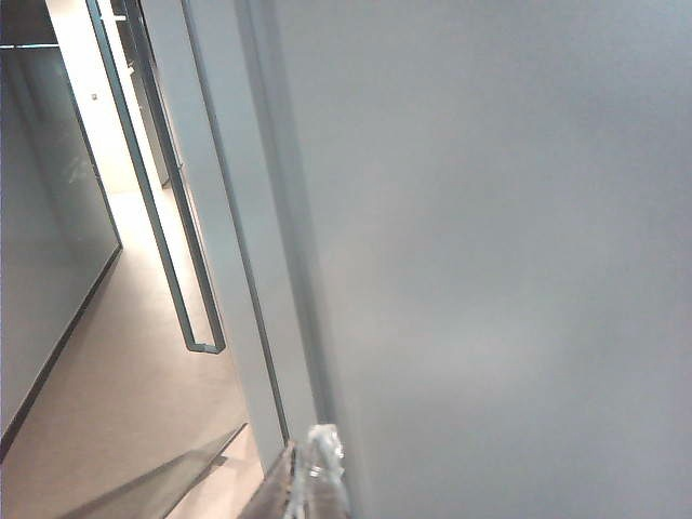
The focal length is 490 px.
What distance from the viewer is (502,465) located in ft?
0.912

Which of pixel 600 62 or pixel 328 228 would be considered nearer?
pixel 600 62

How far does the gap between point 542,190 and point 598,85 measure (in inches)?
1.83

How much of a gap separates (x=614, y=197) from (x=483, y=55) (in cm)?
8.1

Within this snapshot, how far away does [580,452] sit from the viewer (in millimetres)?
257

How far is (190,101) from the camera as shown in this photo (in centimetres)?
25.6

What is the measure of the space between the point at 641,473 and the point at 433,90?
0.709ft

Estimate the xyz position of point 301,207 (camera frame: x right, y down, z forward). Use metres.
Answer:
(-0.027, -0.027, 0.263)

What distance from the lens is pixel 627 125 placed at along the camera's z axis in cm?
19.9

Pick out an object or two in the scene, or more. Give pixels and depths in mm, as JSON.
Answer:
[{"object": "grey wall", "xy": [487, 249], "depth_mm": 237}]

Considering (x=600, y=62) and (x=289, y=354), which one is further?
(x=289, y=354)

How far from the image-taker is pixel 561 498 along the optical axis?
27.2 cm

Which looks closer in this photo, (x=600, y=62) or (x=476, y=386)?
(x=600, y=62)

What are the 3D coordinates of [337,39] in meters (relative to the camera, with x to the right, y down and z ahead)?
(-0.007, -0.100, 0.226)

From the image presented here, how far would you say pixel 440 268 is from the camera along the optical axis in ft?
0.816

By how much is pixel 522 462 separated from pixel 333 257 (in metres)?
0.154

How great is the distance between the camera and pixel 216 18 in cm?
23.9

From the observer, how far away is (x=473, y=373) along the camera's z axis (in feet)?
0.865
